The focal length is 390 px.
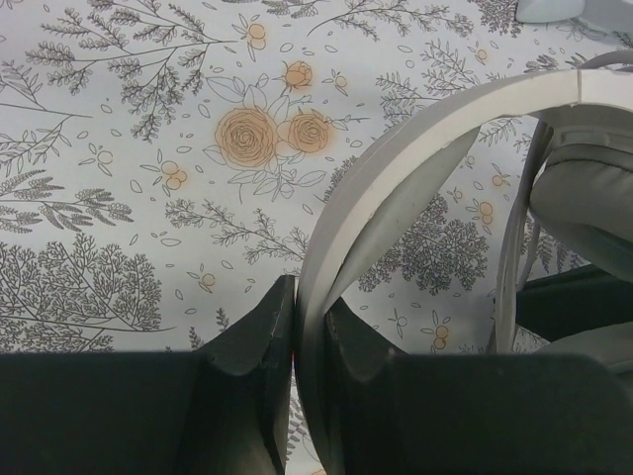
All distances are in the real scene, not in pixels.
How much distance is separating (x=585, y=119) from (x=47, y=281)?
26.3cm

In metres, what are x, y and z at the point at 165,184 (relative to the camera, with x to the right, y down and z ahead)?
(-0.087, -0.034, 0.235)

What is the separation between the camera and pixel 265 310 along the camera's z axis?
0.108 metres

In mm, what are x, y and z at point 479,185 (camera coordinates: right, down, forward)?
(126, -41, 285)

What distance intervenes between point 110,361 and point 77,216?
0.224 m

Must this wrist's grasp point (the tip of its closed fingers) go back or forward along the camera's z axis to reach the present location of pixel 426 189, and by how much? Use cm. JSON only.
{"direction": "back", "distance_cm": 3.3}

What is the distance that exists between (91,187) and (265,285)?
0.118 m

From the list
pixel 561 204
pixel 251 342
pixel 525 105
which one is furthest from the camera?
pixel 561 204

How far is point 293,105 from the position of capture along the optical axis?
25.6 cm

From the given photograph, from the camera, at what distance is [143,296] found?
0.229m

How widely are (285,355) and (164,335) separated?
15.3 cm

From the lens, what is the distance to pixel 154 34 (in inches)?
9.40

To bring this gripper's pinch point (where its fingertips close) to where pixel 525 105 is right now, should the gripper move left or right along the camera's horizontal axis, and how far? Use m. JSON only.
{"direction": "right", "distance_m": 0.062}

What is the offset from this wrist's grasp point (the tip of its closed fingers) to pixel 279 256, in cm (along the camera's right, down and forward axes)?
(-1.7, -0.8, 9.9)

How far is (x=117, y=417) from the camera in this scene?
0.030 metres

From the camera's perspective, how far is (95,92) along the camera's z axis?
0.751 ft

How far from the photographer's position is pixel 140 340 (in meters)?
0.227

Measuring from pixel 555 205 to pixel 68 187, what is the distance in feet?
0.811

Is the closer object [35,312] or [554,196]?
[554,196]

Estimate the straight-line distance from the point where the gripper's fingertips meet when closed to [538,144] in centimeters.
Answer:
11.2

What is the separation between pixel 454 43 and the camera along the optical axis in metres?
0.287

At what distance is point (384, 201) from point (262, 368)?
6.3 centimetres

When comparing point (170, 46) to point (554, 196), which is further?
point (170, 46)

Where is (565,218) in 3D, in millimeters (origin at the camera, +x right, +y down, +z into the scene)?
(100, -9, 149)

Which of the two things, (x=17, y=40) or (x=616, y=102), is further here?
(x=17, y=40)

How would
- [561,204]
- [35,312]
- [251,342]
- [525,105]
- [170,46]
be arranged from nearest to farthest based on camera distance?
[251,342], [525,105], [561,204], [35,312], [170,46]

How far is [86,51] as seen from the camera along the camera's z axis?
229mm
